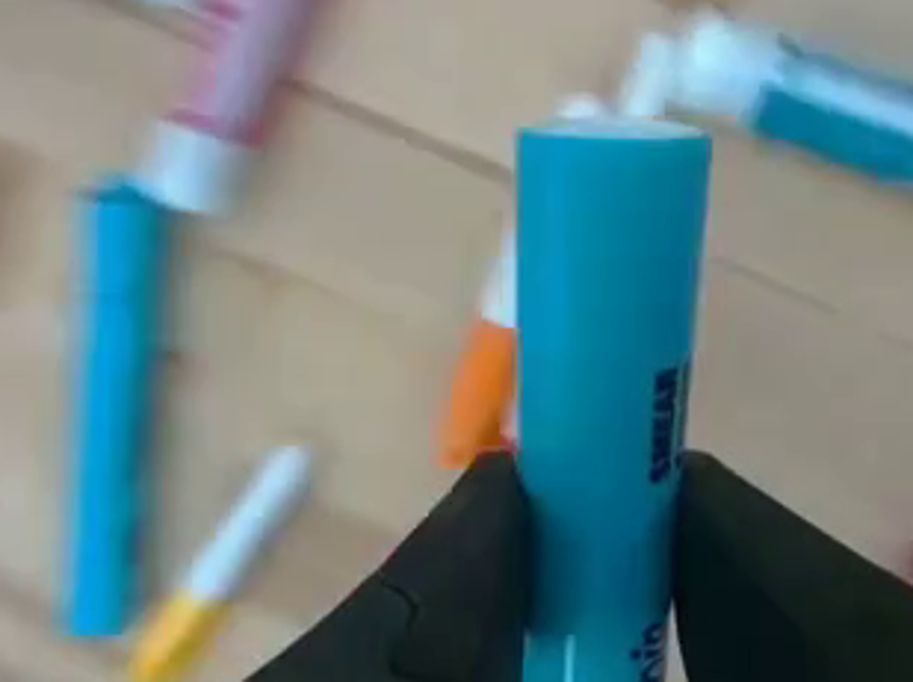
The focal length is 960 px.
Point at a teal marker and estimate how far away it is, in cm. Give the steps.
Location: (607, 376)
Edges: (521, 481), (678, 481)
Apparent size = 678 - 521 = 157 px
Actual size ≈ 1.5 cm
Depth = focal length × actual size / apparent size = 960 × 1.5 / 157 = 9.2 cm
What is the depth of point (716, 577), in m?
0.08
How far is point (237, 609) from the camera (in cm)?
25.6
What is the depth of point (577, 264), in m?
0.09
